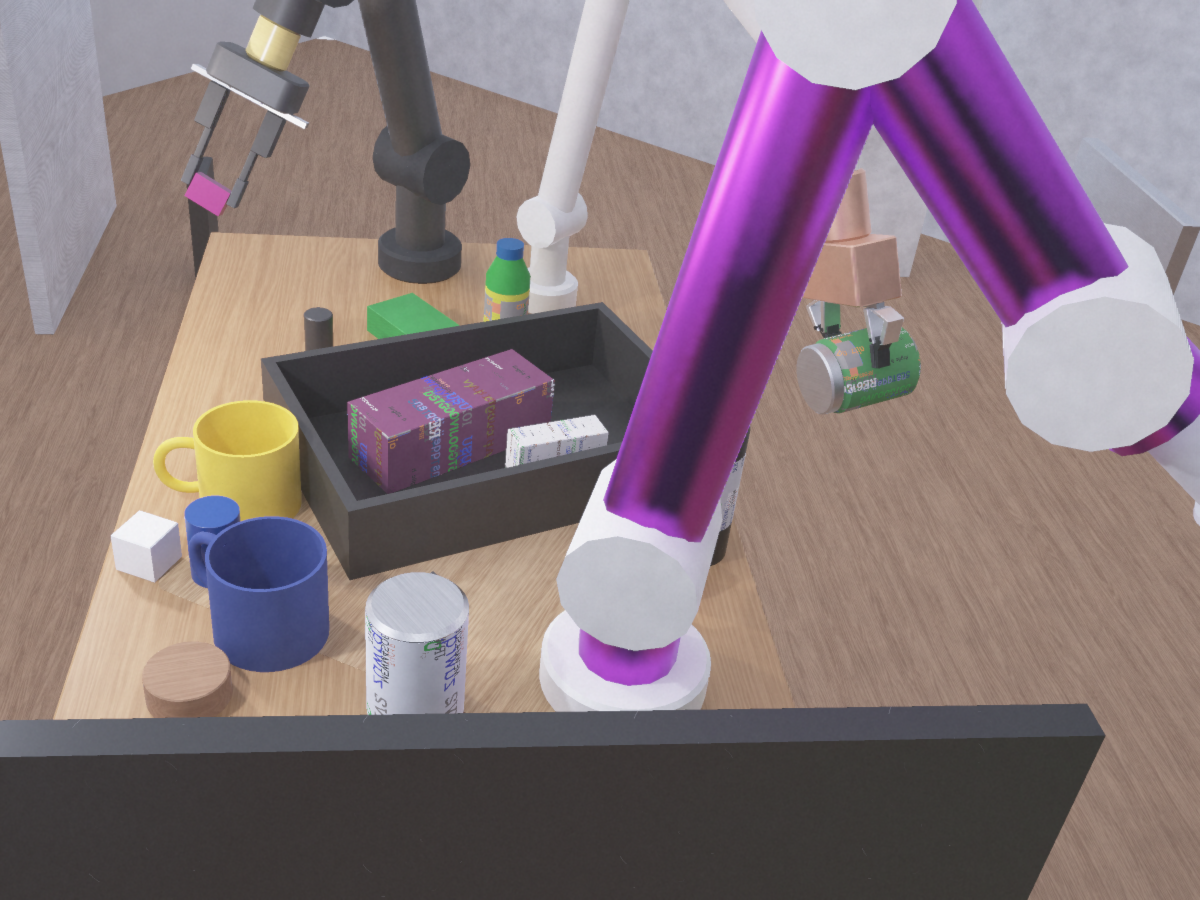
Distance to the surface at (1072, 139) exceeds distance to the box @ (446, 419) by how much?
103.2 inches.
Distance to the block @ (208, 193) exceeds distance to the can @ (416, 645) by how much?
15.3 inches.
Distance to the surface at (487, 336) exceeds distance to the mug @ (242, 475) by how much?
9.5 inches.
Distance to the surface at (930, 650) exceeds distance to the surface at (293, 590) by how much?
60.9 inches.
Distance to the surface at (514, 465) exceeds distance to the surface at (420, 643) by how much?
11.1 inches.
